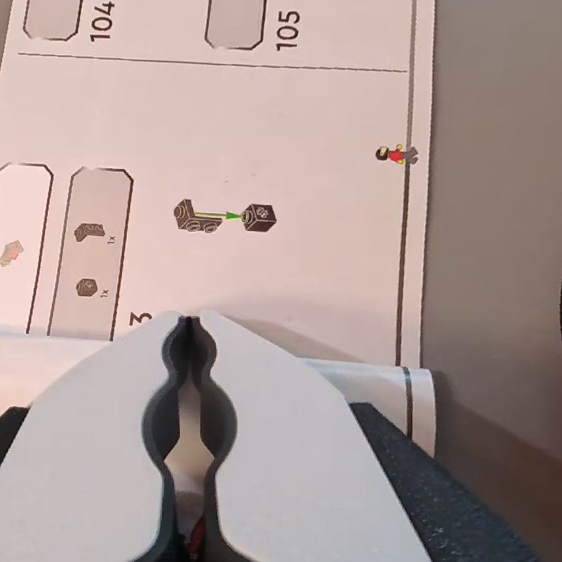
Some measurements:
viewer distance to the spot at pixel 365,65:
0.175 m
viewer distance to the spot at pixel 430,378:
0.144 m
viewer distance to the matt paper booklet at 216,98:
0.168 m
viewer distance to the spot at pixel 500,470:
0.142 m
viewer distance to the spot at pixel 539,326:
0.155 m
